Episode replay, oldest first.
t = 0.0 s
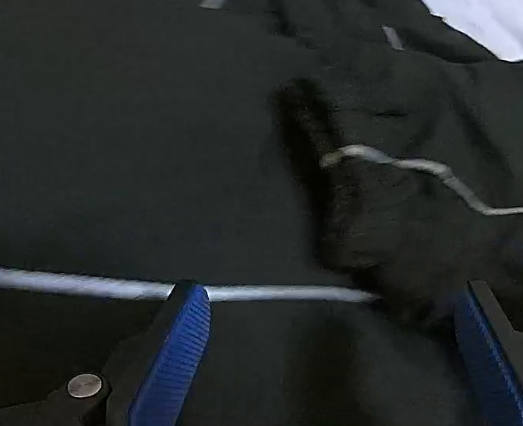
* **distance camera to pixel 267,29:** 0.24 m
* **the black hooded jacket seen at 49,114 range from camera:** 0.16 m
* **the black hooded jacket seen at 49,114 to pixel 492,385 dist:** 0.16 m
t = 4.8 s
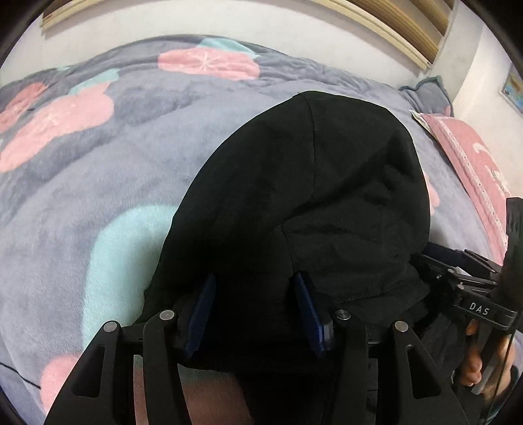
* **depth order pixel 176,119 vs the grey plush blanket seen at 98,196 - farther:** pixel 176,119
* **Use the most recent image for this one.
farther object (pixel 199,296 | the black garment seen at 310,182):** the black garment seen at 310,182
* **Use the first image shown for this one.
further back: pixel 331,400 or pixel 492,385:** pixel 331,400
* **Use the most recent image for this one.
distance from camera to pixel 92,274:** 0.09 m
